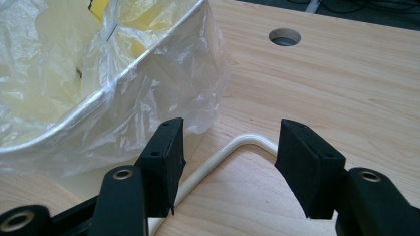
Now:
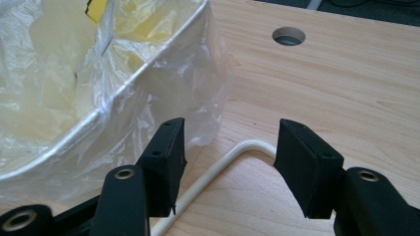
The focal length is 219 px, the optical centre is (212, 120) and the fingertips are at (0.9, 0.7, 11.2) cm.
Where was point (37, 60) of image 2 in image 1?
[42, 51]
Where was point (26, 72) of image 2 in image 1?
[31, 62]
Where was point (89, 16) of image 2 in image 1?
[92, 12]
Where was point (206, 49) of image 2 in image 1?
[205, 41]
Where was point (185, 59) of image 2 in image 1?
[185, 48]
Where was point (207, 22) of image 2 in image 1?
[206, 16]
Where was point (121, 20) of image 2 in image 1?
[125, 9]
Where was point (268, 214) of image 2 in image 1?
[263, 205]
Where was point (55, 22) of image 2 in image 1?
[59, 17]
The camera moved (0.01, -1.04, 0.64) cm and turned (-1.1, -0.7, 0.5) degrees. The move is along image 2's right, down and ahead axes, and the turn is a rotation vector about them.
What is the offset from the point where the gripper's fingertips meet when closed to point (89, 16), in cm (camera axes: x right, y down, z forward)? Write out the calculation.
Match in image 1: (92, 12)
Lens distortion: small
Corrected for the turn = (92, 12) rotated by (1.1, 0.7, -0.5) degrees = (93, 9)
Parallax in y = 9 - 16 = -7 px, too small to triangulate
Estimated depth ≈ 19.1 cm
Right of the camera = (x - centre x) * depth / focal length = (89 - 212) * 19.1 / 219 = -10.7 cm
Down from the camera = (y - centre y) * depth / focal length = (16 - 120) * 19.1 / 219 = -9.1 cm
Offset = (right, down, depth) - fingertips = (-10.7, -9.1, 19.1) - (0.9, 0.7, 11.2) = (-11.6, -9.8, 7.9) cm
Between the fingers? no
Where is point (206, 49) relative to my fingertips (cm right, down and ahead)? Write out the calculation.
Match in image 1: (205, 41)
Lens distortion: small
Corrected for the turn = (205, 41) rotated by (1.1, 0.7, -0.5) degrees = (207, 36)
Parallax in y = 36 - 49 = -13 px
Pixels from centre = 36 - 120 = -84 px
Depth = (focal length * move down - pixels from centre * move ahead) / parallax = (219 * (-1.04) - (-84) * 0.64) / (-13) = (-227.76 - (-53.76)) / (-13) = -174 / (-13) = 13.4 cm
Right of the camera = (x - centre x) * depth / focal length = (206 - 212) * 13.4 / 219 = -0.4 cm
Down from the camera = (y - centre y) * depth / focal length = (49 - 120) * 13.4 / 219 = -4.3 cm
Offset = (right, down, depth) - fingertips = (-0.4, -4.3, 13.4) - (0.9, 0.7, 11.2) = (-1.3, -5.0, 2.2) cm
Between the fingers? no
